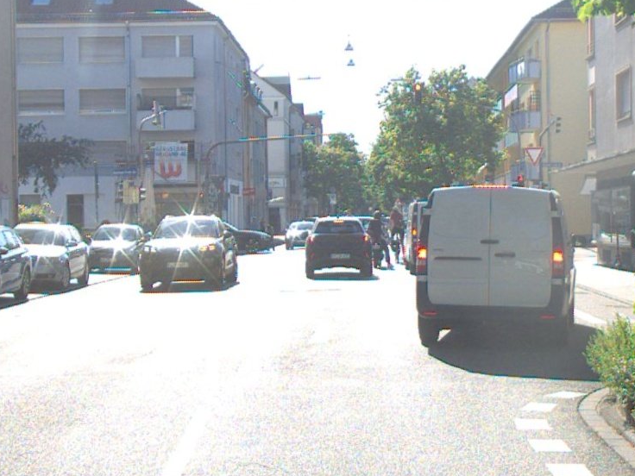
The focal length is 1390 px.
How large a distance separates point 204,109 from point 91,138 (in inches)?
258

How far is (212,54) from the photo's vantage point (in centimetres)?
7919

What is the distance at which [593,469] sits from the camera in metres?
8.79

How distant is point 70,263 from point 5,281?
5.92 metres

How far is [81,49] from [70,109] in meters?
3.35

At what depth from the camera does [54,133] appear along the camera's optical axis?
7940 cm

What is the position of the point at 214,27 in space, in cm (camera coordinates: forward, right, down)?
(7893, -579, -1133)

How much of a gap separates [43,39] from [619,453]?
240 ft

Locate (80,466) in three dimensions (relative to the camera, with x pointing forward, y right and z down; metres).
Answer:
(8.96, -1.50, 1.38)

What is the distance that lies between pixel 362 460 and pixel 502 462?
2.99 feet

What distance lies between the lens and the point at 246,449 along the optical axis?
949cm

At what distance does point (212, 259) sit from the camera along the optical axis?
107 feet

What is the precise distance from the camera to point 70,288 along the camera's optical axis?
33.4m

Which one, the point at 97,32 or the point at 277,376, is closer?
the point at 277,376

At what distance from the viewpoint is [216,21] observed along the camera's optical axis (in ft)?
259

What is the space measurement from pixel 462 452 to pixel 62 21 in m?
72.8

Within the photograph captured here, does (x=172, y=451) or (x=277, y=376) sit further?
(x=277, y=376)

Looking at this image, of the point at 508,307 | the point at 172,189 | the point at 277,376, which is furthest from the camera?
the point at 172,189

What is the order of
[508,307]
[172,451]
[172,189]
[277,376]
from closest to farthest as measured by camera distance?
[172,451]
[277,376]
[508,307]
[172,189]

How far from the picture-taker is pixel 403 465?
8.99 meters

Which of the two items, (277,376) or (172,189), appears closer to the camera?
(277,376)

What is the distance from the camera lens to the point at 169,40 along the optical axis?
79.2 m

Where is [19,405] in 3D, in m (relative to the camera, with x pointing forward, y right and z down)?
(12.23, -2.58, 1.39)
